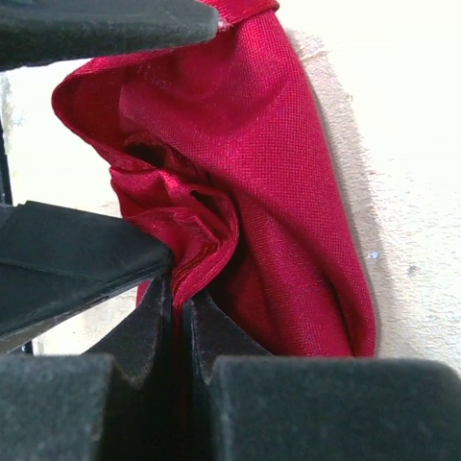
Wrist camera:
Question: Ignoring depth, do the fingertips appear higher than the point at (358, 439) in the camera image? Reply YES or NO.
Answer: YES

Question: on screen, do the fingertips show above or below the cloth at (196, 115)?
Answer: below

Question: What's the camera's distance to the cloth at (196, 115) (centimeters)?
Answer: roughly 10.4 cm

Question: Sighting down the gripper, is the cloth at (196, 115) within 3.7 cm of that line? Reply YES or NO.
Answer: NO

